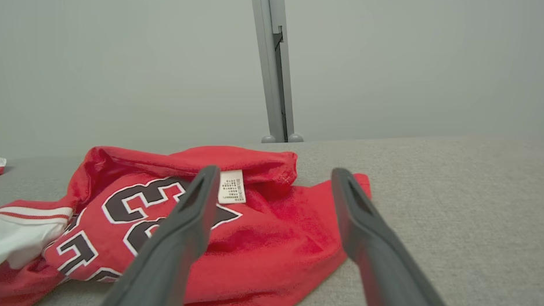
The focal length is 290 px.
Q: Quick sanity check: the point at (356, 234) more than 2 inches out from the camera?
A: yes
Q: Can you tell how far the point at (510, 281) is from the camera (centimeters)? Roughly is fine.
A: about 19 centimeters
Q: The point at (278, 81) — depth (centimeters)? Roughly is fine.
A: about 69 centimeters
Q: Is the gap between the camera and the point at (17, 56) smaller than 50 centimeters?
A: no
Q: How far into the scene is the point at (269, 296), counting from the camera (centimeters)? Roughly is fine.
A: about 18 centimeters
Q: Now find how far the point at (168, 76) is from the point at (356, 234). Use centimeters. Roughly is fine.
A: about 72 centimeters
